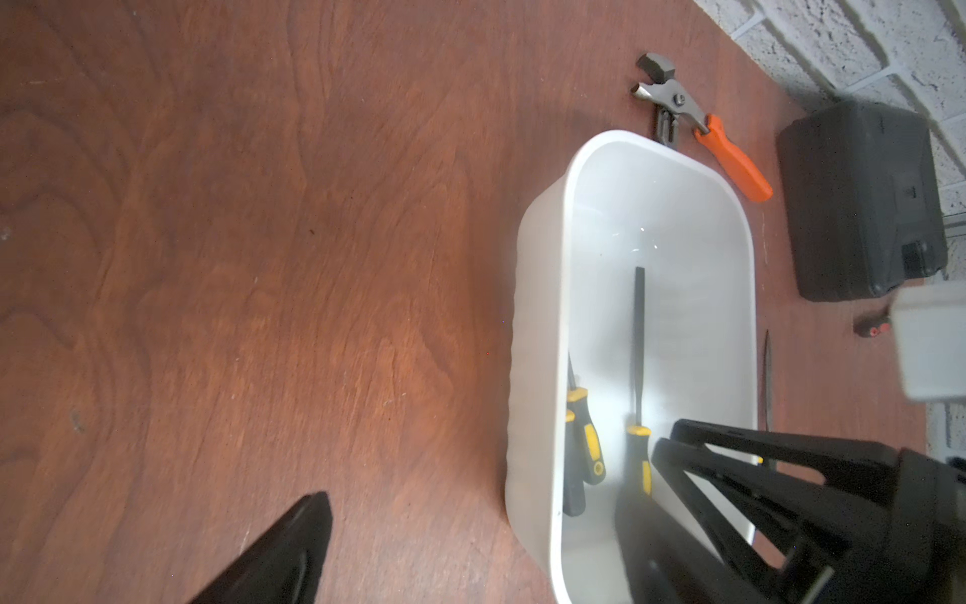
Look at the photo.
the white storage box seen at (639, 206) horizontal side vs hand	right
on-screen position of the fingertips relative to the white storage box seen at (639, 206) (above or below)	below
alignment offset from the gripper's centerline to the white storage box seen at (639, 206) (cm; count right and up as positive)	(12.1, 3.5)
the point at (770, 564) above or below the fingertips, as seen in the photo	below
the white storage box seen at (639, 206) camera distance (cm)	25.4
